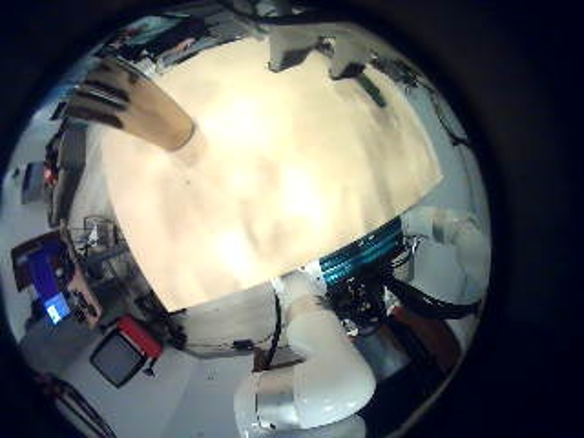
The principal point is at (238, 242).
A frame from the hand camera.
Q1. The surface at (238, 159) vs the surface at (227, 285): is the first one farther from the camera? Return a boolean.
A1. false

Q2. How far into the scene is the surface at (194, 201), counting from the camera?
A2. 0.301 m

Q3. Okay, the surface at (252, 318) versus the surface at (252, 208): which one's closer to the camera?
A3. the surface at (252, 208)

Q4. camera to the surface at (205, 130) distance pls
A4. 0.253 m

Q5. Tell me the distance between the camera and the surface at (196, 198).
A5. 0.298 m

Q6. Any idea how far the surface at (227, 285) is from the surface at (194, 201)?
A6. 0.225 m

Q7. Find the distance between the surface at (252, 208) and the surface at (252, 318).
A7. 1.380 m

